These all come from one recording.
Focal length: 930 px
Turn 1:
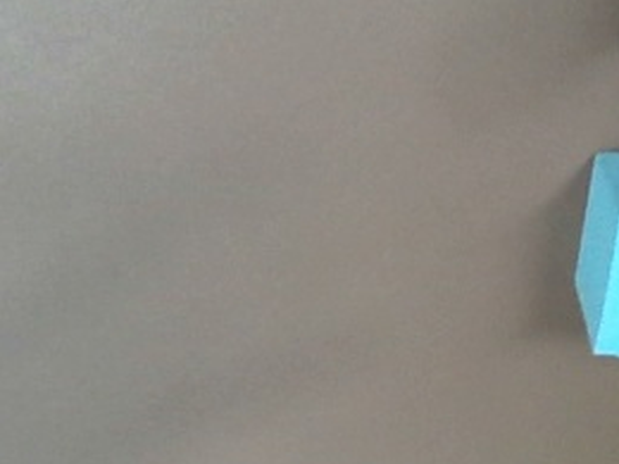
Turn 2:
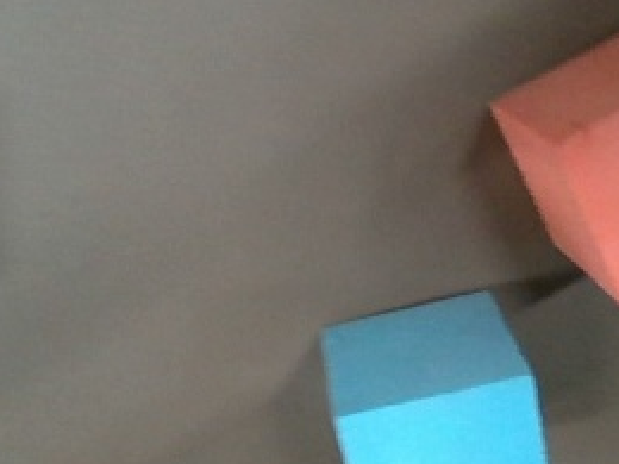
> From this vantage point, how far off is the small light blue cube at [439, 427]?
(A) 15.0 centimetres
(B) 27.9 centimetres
(B) 27.9 centimetres
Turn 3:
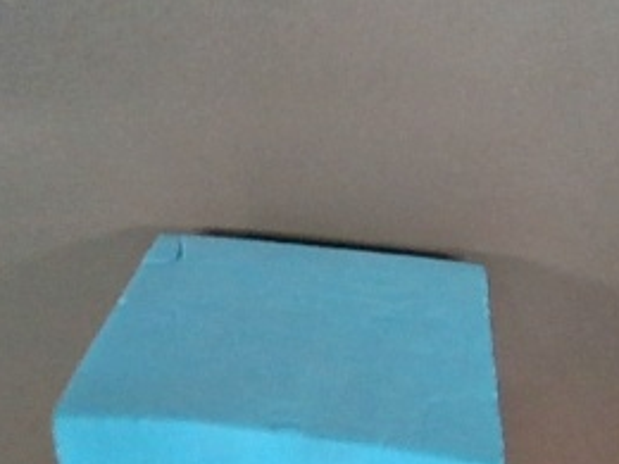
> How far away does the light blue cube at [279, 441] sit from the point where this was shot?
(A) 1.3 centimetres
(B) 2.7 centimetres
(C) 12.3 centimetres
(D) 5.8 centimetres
(C) 12.3 centimetres
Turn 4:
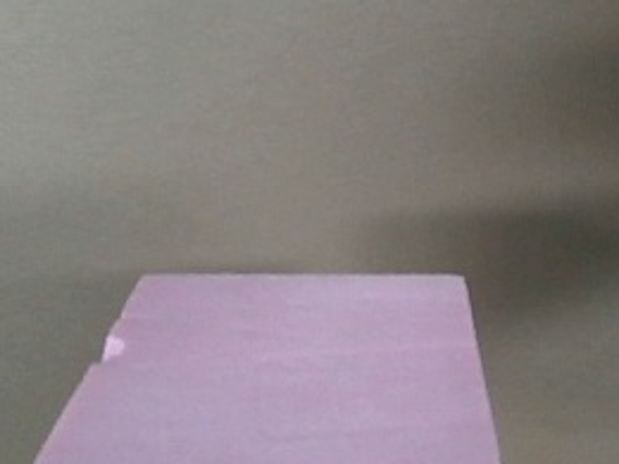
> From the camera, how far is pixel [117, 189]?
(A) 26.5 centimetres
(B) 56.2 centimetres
(A) 26.5 centimetres
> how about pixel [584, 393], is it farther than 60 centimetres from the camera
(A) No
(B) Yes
(A) No
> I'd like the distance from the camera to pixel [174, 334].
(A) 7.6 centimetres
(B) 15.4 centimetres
(B) 15.4 centimetres
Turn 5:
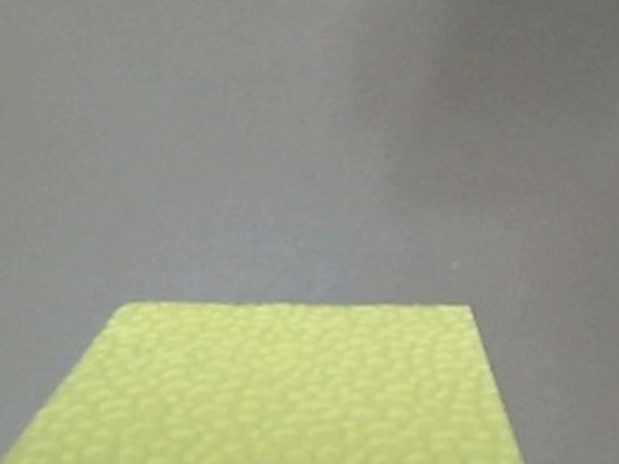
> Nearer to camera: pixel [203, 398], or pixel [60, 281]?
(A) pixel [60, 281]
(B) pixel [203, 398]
(B) pixel [203, 398]
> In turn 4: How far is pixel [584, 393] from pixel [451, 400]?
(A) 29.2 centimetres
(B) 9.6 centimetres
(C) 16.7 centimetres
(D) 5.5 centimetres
(C) 16.7 centimetres
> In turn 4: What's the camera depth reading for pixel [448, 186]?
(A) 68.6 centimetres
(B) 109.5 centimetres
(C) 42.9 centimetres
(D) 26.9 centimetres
(D) 26.9 centimetres
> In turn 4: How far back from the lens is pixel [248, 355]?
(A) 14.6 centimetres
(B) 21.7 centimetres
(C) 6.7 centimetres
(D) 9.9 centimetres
(A) 14.6 centimetres
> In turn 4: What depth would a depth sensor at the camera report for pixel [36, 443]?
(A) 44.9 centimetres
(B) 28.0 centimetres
(B) 28.0 centimetres
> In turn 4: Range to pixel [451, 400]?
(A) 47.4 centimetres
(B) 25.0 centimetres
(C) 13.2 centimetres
(C) 13.2 centimetres
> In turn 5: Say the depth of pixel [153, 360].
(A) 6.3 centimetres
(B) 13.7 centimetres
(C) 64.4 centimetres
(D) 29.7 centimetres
(B) 13.7 centimetres
